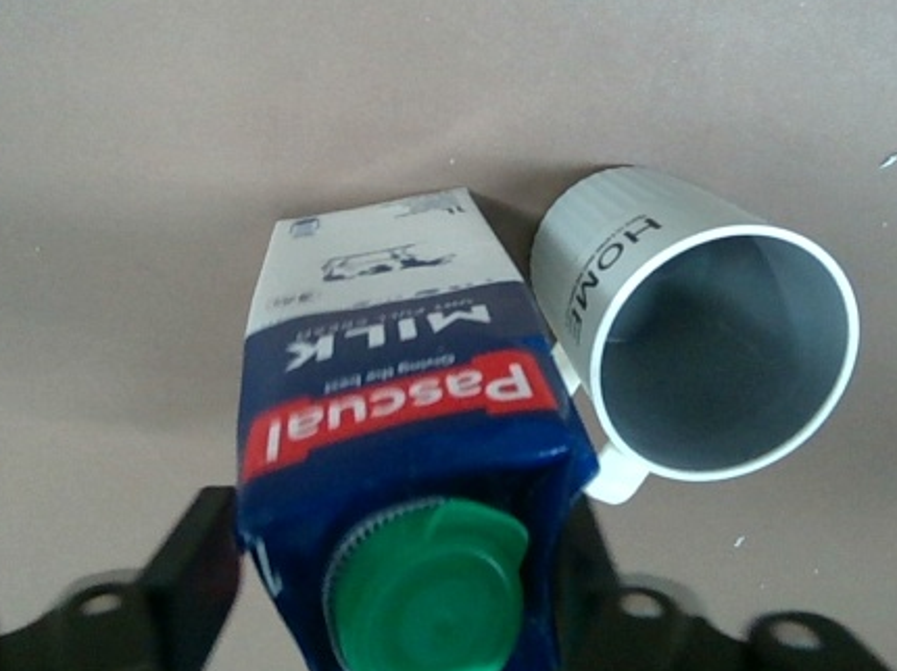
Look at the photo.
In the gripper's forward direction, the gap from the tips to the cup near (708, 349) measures 12.7 centimeters.
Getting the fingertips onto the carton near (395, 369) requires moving 0.1 centimeters to the right, 3.9 centimeters up and 0.1 centimeters forward.
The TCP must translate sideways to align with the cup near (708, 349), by 10.5 centimeters to the right.
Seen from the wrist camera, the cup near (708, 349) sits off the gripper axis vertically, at 1.7 centimeters up.
